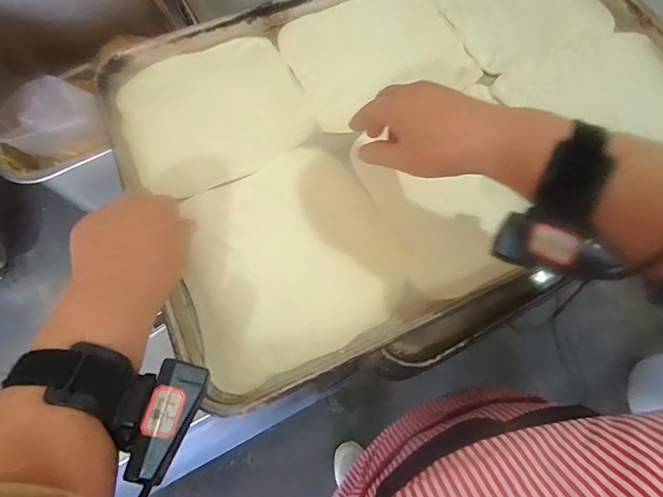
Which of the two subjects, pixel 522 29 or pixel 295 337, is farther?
pixel 522 29

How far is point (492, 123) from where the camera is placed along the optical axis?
0.920 ft

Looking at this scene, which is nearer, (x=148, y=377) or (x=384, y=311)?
(x=148, y=377)

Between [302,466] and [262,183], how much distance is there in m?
1.048

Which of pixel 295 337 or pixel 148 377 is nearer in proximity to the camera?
pixel 148 377

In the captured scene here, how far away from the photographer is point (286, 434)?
1246 millimetres

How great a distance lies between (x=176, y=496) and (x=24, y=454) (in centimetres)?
115.1

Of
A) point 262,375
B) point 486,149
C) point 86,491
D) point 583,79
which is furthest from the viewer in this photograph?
point 583,79

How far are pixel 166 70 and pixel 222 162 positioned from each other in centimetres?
13.8

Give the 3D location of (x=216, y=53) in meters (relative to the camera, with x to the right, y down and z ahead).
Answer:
(-0.131, -0.224, 0.483)

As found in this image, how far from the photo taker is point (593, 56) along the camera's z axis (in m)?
0.463

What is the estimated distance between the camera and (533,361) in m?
1.303

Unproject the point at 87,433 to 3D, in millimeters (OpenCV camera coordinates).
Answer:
(-134, 101, 248)

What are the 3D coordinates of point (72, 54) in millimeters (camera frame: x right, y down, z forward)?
(-426, -322, 707)

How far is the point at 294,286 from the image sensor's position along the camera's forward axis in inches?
15.23

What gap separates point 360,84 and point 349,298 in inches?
9.51

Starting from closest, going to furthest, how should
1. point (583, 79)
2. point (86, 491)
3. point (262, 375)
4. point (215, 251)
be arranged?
point (86, 491), point (262, 375), point (215, 251), point (583, 79)

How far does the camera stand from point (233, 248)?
39.5 centimetres

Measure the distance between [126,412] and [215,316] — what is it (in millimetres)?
113

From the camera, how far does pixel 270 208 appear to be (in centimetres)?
41.0

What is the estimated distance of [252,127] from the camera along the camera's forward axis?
0.452 meters

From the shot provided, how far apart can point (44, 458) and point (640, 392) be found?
1.486 meters

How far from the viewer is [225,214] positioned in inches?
15.99
